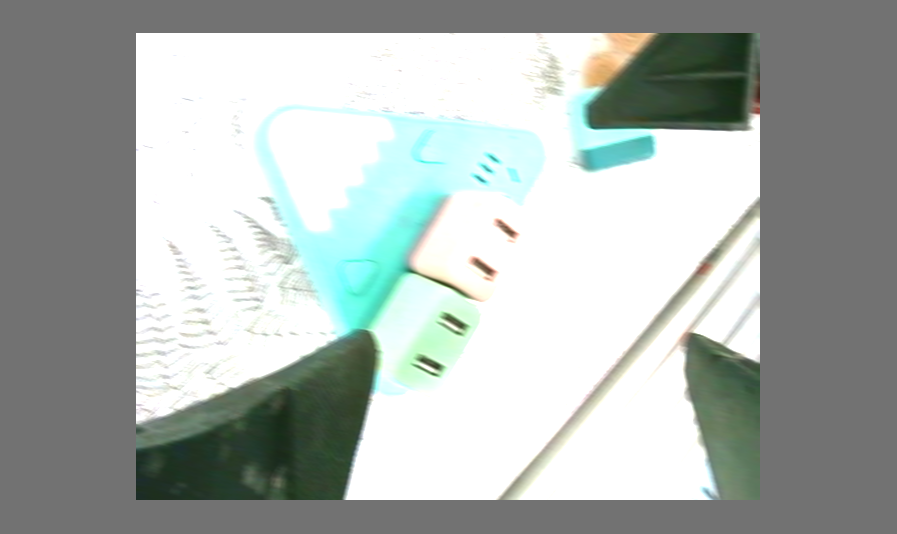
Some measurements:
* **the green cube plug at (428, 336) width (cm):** 4
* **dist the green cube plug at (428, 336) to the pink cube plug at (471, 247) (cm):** 4
